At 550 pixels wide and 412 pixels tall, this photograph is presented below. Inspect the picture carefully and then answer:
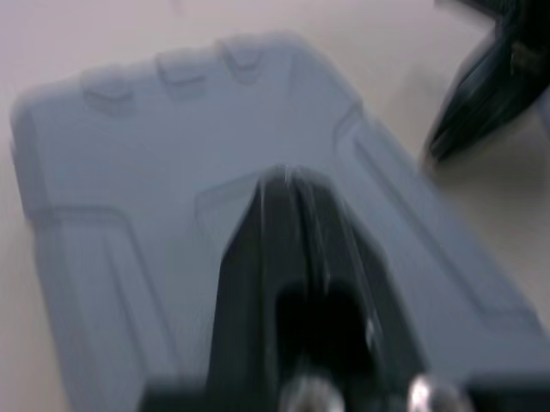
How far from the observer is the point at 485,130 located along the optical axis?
0.159 metres

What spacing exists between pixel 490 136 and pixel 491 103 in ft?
0.051

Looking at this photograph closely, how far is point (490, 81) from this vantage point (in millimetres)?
158

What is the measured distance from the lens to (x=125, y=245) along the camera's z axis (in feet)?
0.344

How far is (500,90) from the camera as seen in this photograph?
0.157 m

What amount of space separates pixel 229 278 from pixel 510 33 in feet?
0.584

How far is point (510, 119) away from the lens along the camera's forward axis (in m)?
0.157

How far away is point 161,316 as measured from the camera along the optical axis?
95 millimetres

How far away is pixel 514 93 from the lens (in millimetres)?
156

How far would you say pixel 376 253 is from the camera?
6.5 cm

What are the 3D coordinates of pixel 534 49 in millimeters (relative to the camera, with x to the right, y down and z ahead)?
(117, -71, 151)

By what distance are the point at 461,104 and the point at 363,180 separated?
69 millimetres

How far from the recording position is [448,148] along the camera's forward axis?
0.161 m

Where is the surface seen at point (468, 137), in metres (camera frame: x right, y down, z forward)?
(0.092, -0.032, 0.159)

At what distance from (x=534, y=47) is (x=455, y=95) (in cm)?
3.6

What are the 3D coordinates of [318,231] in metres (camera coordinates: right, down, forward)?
(0.008, 0.005, 0.064)
